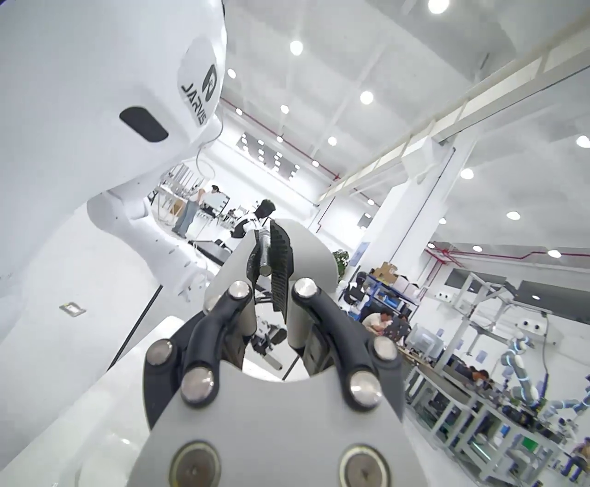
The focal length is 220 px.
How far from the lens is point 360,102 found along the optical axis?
417.3 centimetres

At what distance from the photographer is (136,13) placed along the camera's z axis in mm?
135

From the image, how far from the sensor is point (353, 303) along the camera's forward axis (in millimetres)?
4029

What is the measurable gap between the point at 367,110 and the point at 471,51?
189.8 centimetres

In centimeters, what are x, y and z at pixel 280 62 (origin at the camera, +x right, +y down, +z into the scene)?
(-12.2, -342.1, 429.4)

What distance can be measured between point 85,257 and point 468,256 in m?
8.499

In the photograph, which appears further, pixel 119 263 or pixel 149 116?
pixel 119 263

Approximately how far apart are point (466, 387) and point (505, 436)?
75.6 cm

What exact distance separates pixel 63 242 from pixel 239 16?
14.788ft

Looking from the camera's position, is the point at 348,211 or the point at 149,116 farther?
the point at 348,211

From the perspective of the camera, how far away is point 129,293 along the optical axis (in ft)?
7.296

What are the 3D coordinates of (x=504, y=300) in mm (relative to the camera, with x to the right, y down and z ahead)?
(3865, 1157, 3662)

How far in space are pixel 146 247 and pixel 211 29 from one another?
0.515 metres

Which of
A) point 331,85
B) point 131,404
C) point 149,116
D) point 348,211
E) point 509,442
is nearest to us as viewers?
point 149,116

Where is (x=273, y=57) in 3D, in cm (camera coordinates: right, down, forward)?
(-25.8, -351.6, 429.0)

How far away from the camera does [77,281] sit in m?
1.903

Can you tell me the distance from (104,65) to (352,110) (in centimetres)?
515.1

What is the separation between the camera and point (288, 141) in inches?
271.05

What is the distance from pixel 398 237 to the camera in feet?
12.206

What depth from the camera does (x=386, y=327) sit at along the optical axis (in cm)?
407.5

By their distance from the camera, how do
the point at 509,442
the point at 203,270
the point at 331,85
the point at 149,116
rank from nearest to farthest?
the point at 149,116 < the point at 203,270 < the point at 509,442 < the point at 331,85

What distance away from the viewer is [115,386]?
0.405 m

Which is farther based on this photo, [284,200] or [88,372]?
[284,200]
